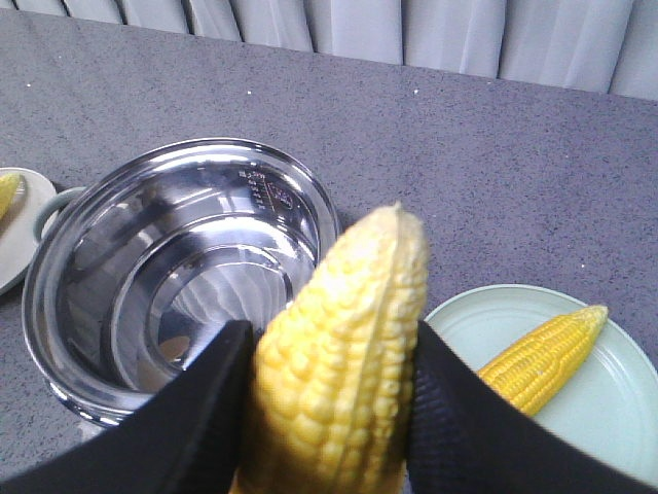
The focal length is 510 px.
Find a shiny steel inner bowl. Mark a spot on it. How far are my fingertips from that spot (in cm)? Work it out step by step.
Where the fingertips would meet: pixel (328, 357), depth ≈ 12.0 cm
Shiny steel inner bowl: pixel (154, 269), depth ≈ 48.4 cm
Ahead = object depth − fingertip depth = 48.4 − 12.0 = 36.4 cm
Right of the fingertips ≈ -16.4 cm
Down from the fingertips ≈ 0.7 cm
Total distance = √(ahead² + right² + down²) = √(36.4² + (-16.4)² + 0.7²) = 39.9 cm
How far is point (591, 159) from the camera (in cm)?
55.1
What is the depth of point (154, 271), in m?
0.48
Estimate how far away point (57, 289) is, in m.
0.39
